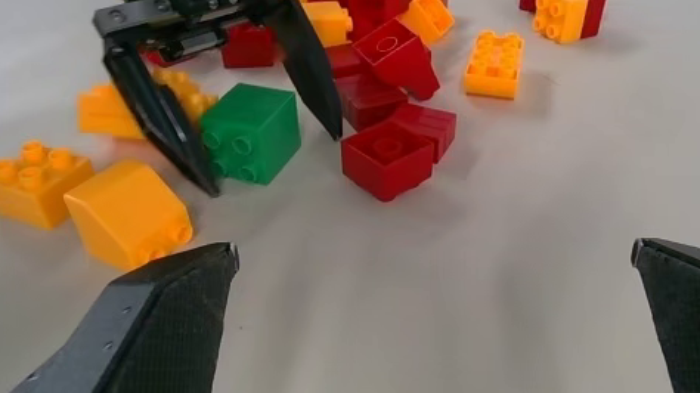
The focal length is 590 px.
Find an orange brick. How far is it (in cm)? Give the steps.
Position in the image: (24, 186)
Endpoints: (23, 221), (46, 147)
Apparent span = sqrt((46 - 23)**2 + (221 - 147)**2) = 77 px
Real span ~ 3.2 cm
Depth = focal length * real span / apparent span = 590 * 3.2 / 77 = 24.5 cm
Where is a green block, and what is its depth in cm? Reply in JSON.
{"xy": [250, 130], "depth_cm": 24.7}
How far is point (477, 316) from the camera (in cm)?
21.4
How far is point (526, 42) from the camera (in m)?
0.416
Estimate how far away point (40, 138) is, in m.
0.296
